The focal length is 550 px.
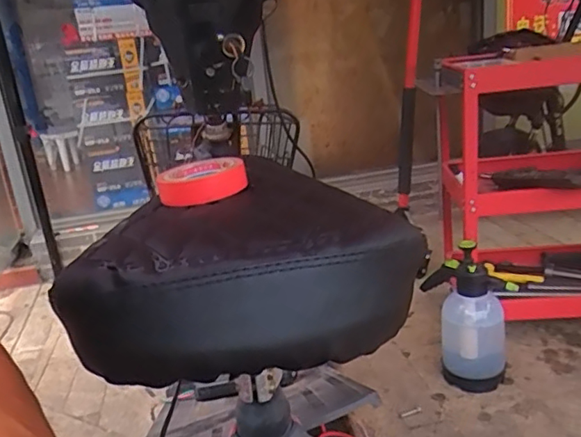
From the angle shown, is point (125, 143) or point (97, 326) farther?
point (125, 143)

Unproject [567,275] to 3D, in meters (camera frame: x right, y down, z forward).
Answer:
(0.812, 0.166, 1.625)

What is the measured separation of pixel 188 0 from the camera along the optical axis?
0.681m

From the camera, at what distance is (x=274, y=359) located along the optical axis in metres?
0.264

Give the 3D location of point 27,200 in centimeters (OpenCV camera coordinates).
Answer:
(-93.5, -6.3, 197.0)

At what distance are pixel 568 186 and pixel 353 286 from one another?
1211mm

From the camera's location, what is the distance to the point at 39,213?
1964 millimetres

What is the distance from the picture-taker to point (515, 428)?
1.172m

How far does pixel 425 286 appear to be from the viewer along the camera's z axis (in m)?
1.354

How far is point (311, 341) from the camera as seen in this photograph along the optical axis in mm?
262

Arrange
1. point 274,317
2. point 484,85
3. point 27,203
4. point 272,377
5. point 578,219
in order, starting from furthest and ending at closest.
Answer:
1. point 578,219
2. point 27,203
3. point 484,85
4. point 272,377
5. point 274,317

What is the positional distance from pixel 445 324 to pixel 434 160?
104.7cm

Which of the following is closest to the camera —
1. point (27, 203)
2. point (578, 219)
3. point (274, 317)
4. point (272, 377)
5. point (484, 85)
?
point (274, 317)

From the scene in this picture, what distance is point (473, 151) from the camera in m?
1.305

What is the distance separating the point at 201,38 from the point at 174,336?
1.777ft

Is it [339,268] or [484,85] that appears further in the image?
[484,85]

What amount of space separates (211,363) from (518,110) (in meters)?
2.270

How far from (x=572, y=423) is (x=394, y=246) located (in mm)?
1135

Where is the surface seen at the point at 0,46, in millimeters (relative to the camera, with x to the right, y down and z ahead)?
(-906, -535, 1730)

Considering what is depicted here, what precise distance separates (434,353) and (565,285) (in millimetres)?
469

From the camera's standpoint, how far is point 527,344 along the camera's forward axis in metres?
1.447

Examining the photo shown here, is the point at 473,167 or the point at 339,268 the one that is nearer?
the point at 339,268

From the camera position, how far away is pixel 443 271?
51.88 inches
